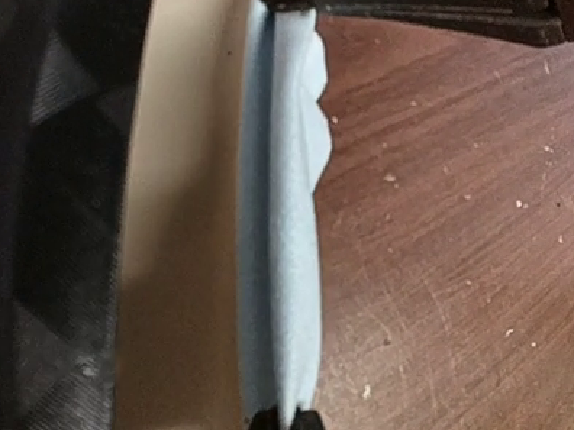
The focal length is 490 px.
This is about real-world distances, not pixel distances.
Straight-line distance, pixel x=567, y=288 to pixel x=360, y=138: 15.7 cm.
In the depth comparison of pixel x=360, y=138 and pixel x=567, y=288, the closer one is pixel x=360, y=138.
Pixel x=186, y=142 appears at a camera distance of 11.5 cm.
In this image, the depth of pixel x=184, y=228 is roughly 11.1 cm.
